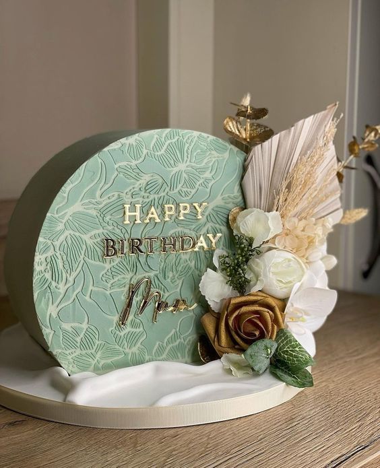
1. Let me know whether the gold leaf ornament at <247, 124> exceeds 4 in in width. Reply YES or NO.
NO
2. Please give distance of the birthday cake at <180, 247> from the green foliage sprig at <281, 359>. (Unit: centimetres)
roughly 12.4 cm
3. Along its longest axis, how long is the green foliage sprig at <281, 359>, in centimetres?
roughly 5.5 cm
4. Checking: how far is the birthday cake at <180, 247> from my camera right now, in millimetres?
roughly 788 mm
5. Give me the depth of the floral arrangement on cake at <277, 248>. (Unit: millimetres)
roughly 791 mm
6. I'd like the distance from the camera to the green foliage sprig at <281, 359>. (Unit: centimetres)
roughly 76.7 cm
